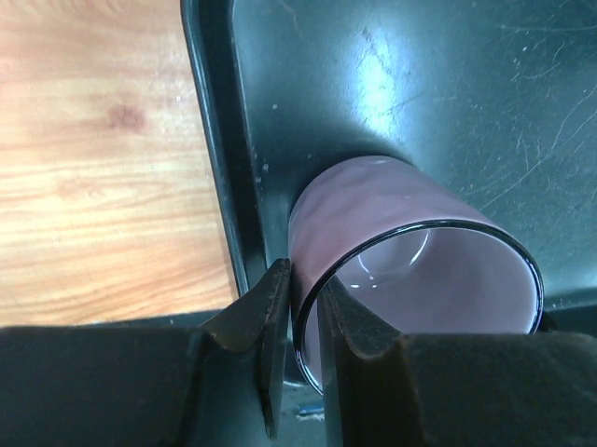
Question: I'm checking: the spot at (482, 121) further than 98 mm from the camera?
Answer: yep

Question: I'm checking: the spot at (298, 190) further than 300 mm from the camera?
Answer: nope

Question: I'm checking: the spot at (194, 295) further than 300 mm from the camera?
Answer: nope

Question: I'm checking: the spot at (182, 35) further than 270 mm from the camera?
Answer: nope

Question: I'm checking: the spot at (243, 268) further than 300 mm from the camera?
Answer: nope

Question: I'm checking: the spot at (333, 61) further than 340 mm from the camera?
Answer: nope

